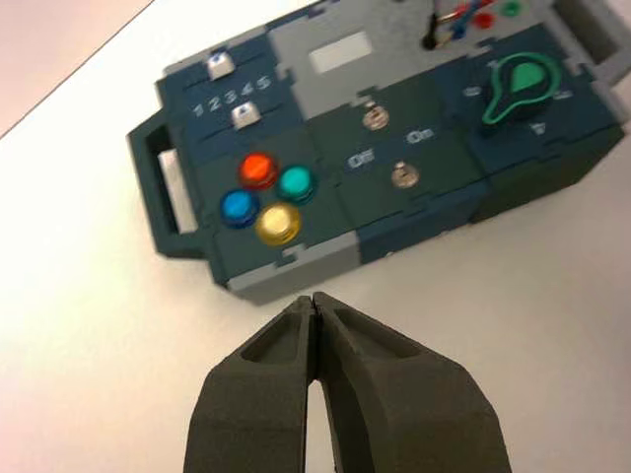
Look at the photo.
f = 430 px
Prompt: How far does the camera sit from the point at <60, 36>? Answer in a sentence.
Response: It's about 464 mm away.

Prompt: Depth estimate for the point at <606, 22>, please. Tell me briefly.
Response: Looks like 335 mm.

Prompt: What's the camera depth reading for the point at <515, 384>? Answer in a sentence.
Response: Its depth is about 348 mm.

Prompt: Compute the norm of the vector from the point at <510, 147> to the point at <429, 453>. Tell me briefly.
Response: Straight line: 288 mm.

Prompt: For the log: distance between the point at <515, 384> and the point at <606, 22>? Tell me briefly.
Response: Approximately 285 mm.

